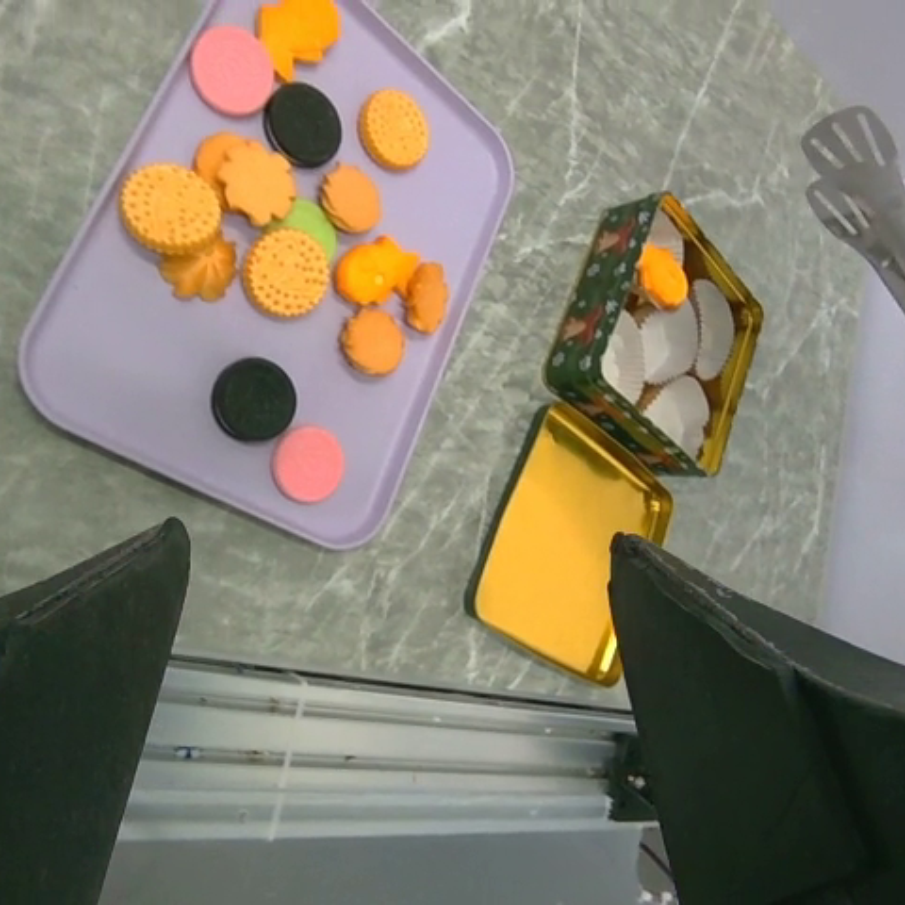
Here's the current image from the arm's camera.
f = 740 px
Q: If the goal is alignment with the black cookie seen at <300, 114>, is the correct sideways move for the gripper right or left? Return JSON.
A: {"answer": "left"}
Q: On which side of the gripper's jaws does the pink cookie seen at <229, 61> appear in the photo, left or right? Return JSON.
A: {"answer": "left"}
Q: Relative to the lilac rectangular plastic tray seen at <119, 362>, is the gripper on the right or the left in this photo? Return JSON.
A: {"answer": "right"}
